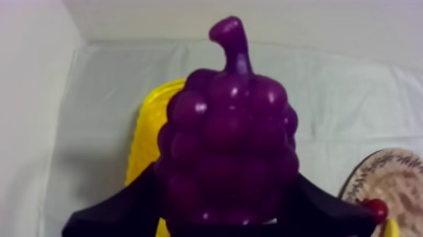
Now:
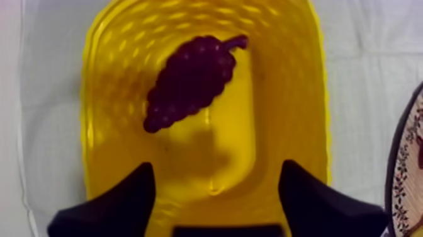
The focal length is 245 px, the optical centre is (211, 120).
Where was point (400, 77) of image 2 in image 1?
[344, 156]
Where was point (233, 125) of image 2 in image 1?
hidden
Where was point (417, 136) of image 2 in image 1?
[356, 198]
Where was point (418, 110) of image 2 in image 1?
[357, 180]
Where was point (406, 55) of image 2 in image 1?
[351, 141]
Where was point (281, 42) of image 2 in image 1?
hidden
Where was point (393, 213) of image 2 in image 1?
out of view
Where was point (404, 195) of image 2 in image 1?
out of view
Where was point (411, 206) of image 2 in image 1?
out of view
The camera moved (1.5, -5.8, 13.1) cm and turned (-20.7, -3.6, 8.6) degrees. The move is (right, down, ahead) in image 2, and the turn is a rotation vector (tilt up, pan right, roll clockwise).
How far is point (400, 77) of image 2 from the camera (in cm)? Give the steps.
Same point in image 1: (344, 156)
Lens distortion: too large to triangulate
Depth ≈ 25.8 cm
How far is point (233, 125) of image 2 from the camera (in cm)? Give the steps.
Same point in image 1: hidden, so can't triangulate
Depth ≈ 28.0 cm
